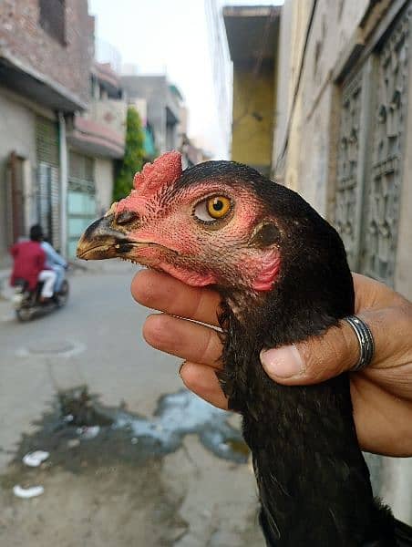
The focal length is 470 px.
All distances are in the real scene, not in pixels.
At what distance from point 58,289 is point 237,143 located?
832 cm

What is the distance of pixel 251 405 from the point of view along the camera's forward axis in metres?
1.14

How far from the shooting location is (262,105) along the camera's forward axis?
1437cm

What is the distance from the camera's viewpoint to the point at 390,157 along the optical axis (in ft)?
7.86

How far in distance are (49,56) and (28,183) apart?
10.6 feet

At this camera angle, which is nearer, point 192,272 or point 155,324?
point 192,272

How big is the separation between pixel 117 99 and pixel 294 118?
2273cm

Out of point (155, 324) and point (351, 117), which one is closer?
point (155, 324)

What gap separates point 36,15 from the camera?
10.9 metres

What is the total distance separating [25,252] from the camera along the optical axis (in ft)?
23.9

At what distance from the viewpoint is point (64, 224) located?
14.3m

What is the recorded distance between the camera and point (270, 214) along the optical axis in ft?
3.28

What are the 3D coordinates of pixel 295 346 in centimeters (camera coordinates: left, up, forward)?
(-20, -16, 102)

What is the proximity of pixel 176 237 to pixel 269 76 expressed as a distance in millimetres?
14895

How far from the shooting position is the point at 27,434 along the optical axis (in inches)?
140

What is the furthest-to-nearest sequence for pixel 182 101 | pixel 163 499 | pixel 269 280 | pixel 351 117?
pixel 182 101 > pixel 351 117 > pixel 163 499 > pixel 269 280

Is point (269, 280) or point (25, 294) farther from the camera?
point (25, 294)

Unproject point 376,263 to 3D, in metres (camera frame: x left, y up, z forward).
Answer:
(-1.01, 0.06, 2.74)

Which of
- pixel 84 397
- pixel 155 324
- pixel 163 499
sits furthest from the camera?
pixel 84 397

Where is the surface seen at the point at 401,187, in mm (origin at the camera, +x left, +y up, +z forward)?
(-873, 385, 2078)

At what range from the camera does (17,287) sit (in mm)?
7316

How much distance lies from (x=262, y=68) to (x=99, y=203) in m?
8.35

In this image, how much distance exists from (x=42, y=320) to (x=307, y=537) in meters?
6.64
